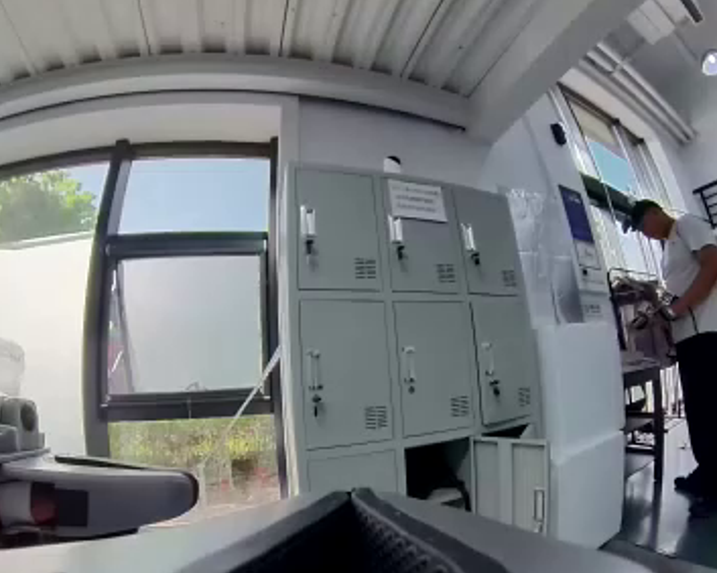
- I want to know how far the spot at (366, 102) is from the spot at (488, 498). Measure in meters. Round it.
- 2.0 metres.
- Distance of the spot at (567, 295) relative to the spot at (604, 277)? Measure in meters. Round it.
- 1.2 metres.
- How much distance separates the camera from the spot at (604, 277)? Measure in meters. Round it.
- 2.0 metres.
- camera to the spot at (488, 498) distance pls
Measure in meters. Round it.
- 0.8 metres.
- From the camera's point of view, how much farther is the spot at (374, 76) than the spot at (567, 295)? Measure in meters. Round it.
- 0.4 metres.
- What's the distance to the spot at (321, 122) from the camera position? Measure in meters. Round it.
- 1.6 metres.
- Of the two, the spot at (102, 232) and the spot at (366, 102), which is closest to the camera?
- The spot at (102, 232).
- Kindly provide the distance between the spot at (321, 122) and the spot at (102, 232). Measure in meters. Round it.
- 1.3 metres.
